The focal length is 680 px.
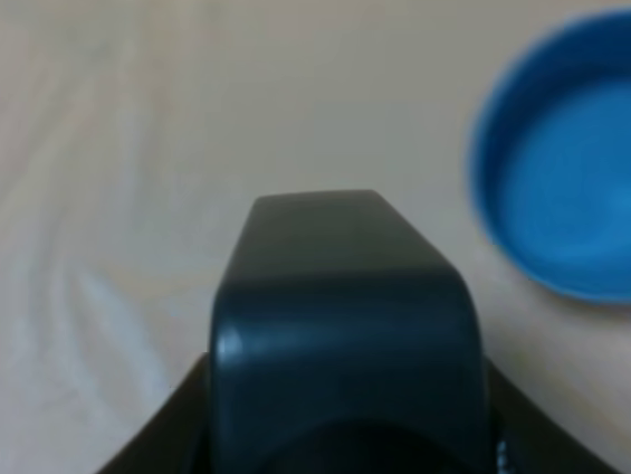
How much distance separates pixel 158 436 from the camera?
86 mm

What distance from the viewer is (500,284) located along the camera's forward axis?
1.084 ft

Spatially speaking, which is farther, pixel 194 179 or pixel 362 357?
pixel 194 179

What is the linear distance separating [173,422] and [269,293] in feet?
0.068

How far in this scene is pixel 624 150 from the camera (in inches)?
12.41

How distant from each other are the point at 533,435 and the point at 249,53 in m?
0.273

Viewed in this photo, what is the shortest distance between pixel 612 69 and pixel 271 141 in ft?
0.518

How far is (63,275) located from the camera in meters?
0.348

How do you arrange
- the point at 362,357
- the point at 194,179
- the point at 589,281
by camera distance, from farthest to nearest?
the point at 194,179 > the point at 589,281 > the point at 362,357

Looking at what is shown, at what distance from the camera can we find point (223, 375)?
3.36 inches

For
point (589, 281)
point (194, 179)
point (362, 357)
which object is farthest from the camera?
point (194, 179)

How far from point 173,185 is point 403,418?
0.269m

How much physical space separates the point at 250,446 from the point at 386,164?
9.97 inches

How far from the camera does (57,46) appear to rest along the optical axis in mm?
334

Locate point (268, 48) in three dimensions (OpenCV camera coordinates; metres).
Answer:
(-0.022, -0.090, 0.326)

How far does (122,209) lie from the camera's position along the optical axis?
341 millimetres

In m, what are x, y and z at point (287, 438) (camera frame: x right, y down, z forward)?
(-0.003, 0.025, 0.085)

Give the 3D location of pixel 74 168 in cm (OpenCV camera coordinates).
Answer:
(-12.0, -3.4, 34.1)

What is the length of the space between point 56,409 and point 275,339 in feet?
1.018

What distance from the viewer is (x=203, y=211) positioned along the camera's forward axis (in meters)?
0.338

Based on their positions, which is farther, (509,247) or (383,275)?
(509,247)

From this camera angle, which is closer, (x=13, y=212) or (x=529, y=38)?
(x=529, y=38)

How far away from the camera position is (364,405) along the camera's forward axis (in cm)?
8.5
